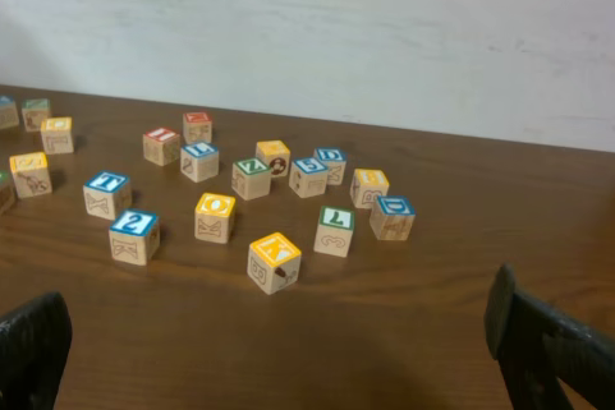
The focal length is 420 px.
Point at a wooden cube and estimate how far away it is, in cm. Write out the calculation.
Pixel: (134, 229)
Opposite edges: (134, 210), (134, 263)
Size in pixels = 263 − 210 = 53 px
True size ≈ 4.3 cm
Distance = focal length × true size / size in pixels = 420 × 4.3 / 53 = 34.1 cm
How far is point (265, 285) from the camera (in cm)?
31.7
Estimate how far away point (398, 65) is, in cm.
57.6
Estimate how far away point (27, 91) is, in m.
0.60
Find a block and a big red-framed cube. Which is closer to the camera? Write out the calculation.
Block: pixel (274, 256), depth ≈ 31.0 cm
Big red-framed cube: pixel (160, 141), depth ≈ 44.7 cm
Depths: 31.0 < 44.7
Answer: block
